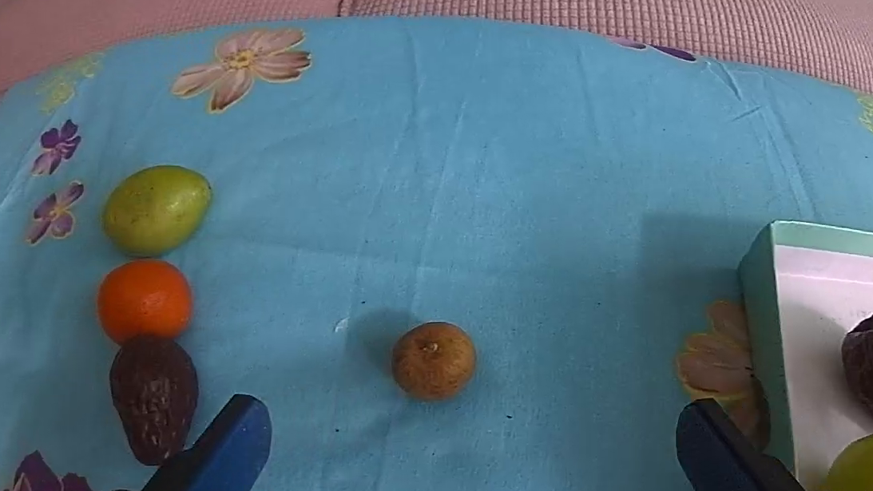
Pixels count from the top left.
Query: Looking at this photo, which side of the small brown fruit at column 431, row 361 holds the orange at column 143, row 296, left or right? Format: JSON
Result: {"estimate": "left"}
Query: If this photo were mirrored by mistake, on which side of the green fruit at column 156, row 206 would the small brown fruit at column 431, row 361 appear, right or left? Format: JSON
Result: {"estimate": "left"}
